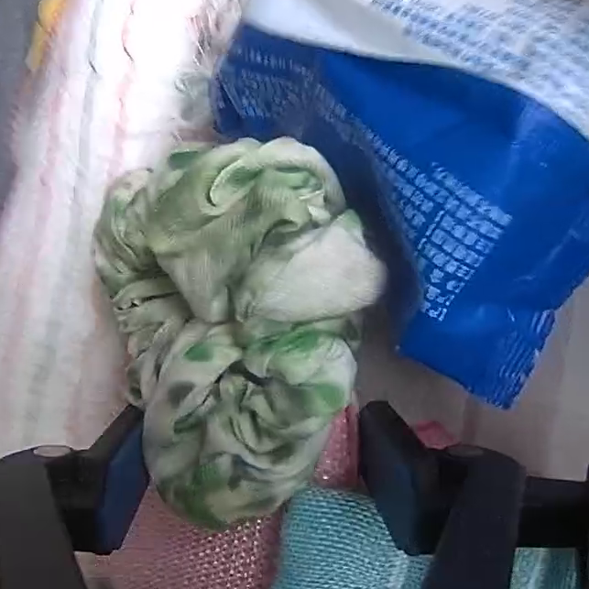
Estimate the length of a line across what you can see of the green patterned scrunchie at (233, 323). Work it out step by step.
Real span ≈ 6.9 cm
Opposite edges: (206, 145), (296, 493)
Span in pixels = sqrt((296 - 206)^2 + (493 - 145)^2) = 359 px
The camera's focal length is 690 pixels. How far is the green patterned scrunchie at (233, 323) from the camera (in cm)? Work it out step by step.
Depth = focal length * real span / span in pixels = 690 * 6.9 / 359 = 13.3 cm
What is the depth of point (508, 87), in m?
0.11
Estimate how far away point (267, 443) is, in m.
0.12
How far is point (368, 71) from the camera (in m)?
0.13
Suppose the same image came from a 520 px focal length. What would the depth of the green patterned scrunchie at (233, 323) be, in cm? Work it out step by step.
Depth = focal length * real span / span in pixels = 520 * 6.9 / 359 = 10.0 cm
